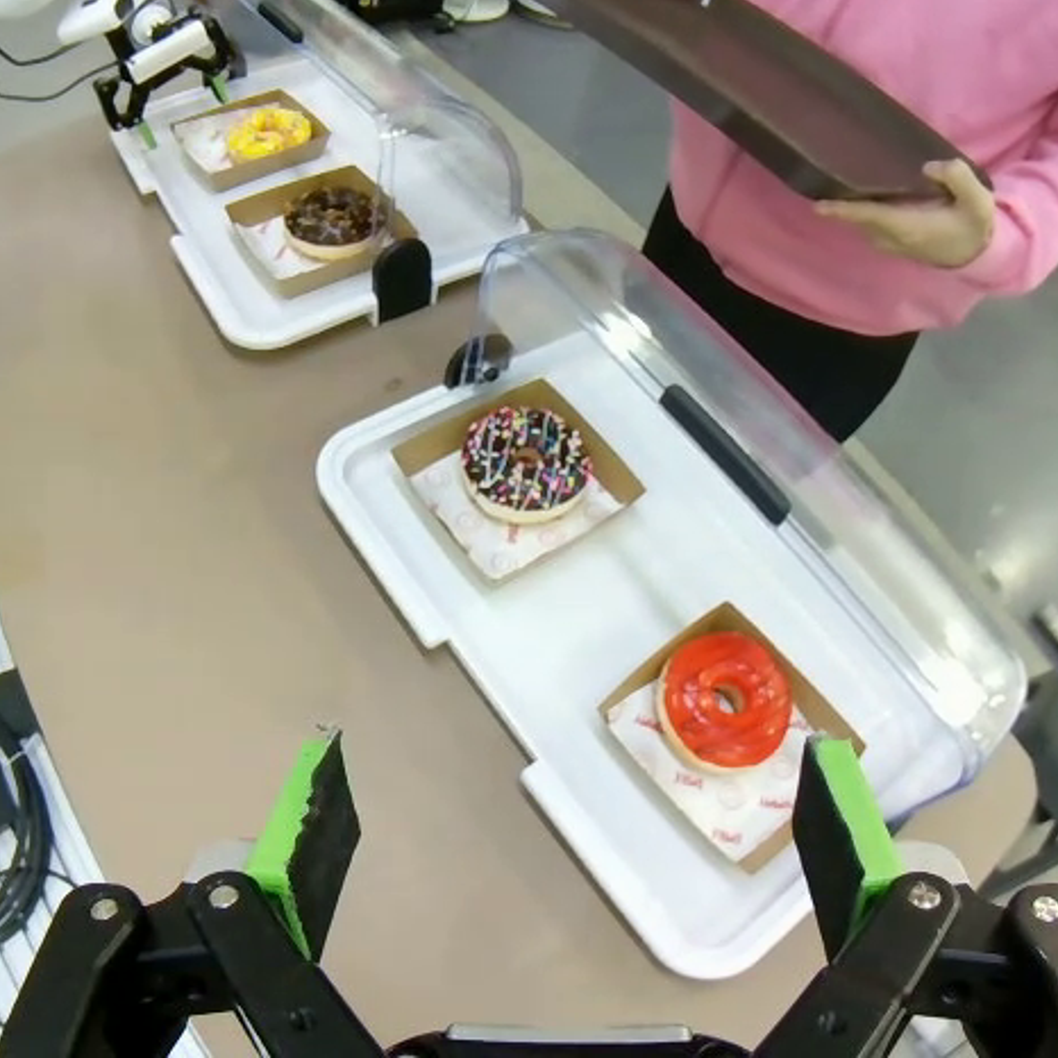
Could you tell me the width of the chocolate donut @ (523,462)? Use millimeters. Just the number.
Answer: 93
